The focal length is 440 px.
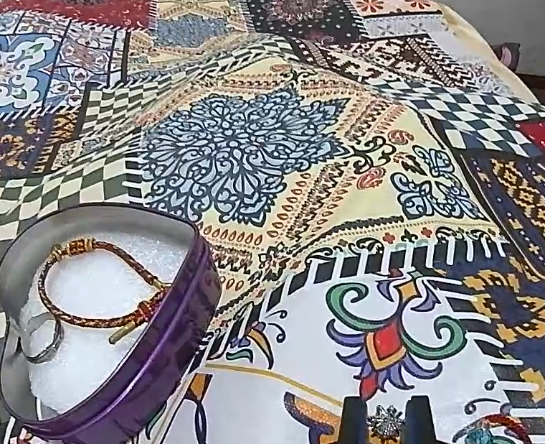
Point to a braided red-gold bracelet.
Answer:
[116, 283]

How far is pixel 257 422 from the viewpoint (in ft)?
0.39

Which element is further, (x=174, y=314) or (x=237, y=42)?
(x=237, y=42)

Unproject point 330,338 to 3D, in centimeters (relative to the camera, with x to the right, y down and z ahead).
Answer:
(1.8, 3.7, 13.7)

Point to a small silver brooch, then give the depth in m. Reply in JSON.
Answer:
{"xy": [385, 421], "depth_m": 0.116}

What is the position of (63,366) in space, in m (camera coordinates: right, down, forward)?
(-0.083, 0.049, 0.149)

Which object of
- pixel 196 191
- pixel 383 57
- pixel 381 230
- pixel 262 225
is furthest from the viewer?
pixel 383 57

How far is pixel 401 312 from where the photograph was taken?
14.2 cm

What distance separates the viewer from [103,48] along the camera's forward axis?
485mm

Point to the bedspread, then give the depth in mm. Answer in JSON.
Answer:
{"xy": [317, 161], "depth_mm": 223}

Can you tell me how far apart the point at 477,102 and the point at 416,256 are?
0.21 metres

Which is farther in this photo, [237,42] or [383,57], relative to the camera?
[383,57]

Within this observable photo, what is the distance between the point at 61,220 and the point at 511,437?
20.1cm

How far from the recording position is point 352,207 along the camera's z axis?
0.18m

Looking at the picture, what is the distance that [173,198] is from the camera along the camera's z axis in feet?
0.75

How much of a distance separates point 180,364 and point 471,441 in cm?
10.8

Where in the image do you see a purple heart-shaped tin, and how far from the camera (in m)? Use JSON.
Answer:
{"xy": [152, 369], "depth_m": 0.146}

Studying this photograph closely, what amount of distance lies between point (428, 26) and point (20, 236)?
1.908ft

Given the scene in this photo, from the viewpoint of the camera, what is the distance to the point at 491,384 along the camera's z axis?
118mm

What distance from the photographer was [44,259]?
0.19 meters

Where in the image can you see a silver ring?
[48,340]

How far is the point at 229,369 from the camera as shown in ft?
0.47
